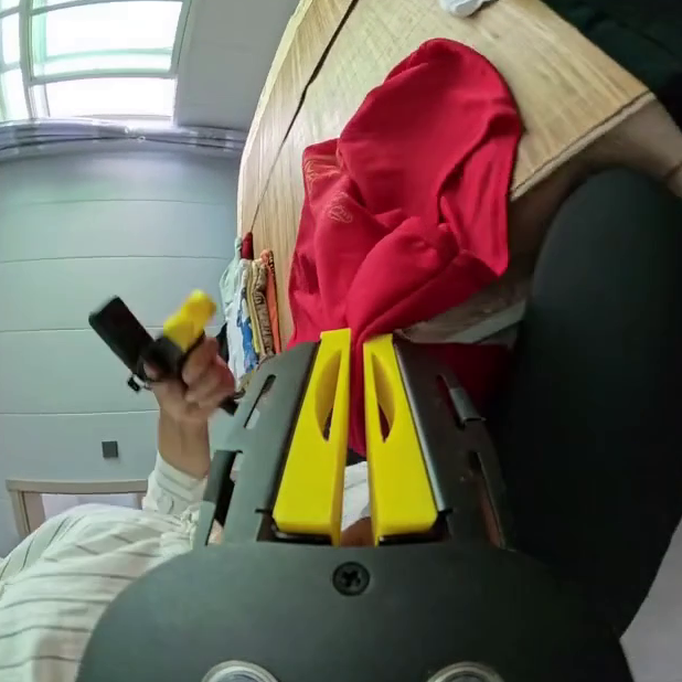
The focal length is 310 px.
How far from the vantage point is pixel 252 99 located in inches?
82.59

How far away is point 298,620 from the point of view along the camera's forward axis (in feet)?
0.123

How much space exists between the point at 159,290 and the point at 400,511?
245.5cm

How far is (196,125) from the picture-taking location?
7.378 feet

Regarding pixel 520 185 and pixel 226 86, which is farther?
pixel 226 86

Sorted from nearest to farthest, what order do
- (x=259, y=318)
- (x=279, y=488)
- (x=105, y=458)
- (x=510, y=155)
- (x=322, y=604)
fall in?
(x=322, y=604)
(x=279, y=488)
(x=510, y=155)
(x=259, y=318)
(x=105, y=458)

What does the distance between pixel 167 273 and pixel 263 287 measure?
160.1 centimetres

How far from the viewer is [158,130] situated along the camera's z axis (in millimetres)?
2143

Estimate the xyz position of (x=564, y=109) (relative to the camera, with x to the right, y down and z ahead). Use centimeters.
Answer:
(18.1, -19.4, 17.1)

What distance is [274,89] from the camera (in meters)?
1.174

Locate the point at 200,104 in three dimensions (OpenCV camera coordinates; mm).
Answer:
(-1235, -2015, 2057)

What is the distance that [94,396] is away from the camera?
5.563 feet

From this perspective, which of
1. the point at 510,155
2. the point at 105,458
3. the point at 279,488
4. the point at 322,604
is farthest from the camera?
the point at 105,458

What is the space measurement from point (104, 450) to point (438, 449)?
2.339 metres

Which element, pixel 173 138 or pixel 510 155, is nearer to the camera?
pixel 510 155

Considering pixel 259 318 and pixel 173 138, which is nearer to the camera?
pixel 259 318

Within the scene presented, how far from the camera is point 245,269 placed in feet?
3.188

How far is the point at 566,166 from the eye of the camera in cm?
18.2

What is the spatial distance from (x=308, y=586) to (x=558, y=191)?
30.2 cm

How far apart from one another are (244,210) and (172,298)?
3.119 feet

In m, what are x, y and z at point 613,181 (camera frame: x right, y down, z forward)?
(0.174, -0.106, 0.135)

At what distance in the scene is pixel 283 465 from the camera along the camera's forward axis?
7.2 cm

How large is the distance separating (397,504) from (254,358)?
830 millimetres
